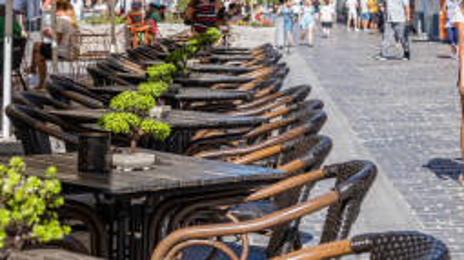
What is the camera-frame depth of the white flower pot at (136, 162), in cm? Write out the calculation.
Edges: (111, 162), (155, 160)
Actual size parallel to the image plane ~ 17.6 cm
Size in pixels = sqrt((155 - 111)**2 + (162 - 160)**2) = 44 px
Focal length ~ 1280 px
Depth = focal length * actual size / size in pixels = 1280 * 17.6 / 44 = 512.0 cm
